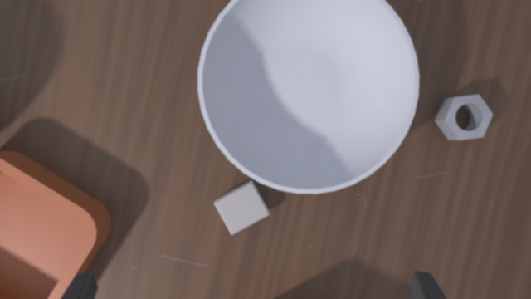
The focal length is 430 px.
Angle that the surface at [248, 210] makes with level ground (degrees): 0 deg
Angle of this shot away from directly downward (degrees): 4 deg
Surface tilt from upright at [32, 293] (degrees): 90 deg
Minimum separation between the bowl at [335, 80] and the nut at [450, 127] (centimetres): 3.9 cm
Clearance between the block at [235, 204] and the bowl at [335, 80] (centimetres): 1.7 cm
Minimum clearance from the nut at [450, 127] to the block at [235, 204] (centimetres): 14.7 cm
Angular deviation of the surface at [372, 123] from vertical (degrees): 47 deg
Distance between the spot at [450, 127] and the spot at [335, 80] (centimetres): 9.2 cm
